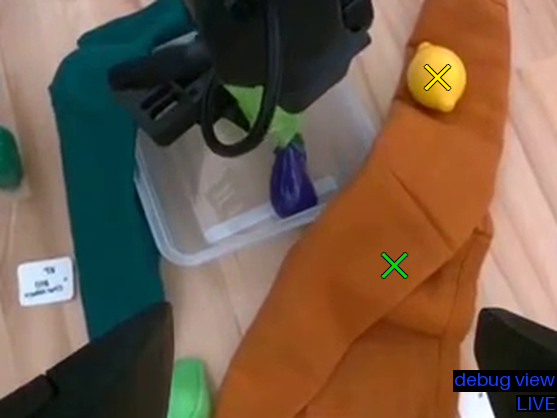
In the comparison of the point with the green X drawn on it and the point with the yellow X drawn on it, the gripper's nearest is the point with the green X drawn on it.
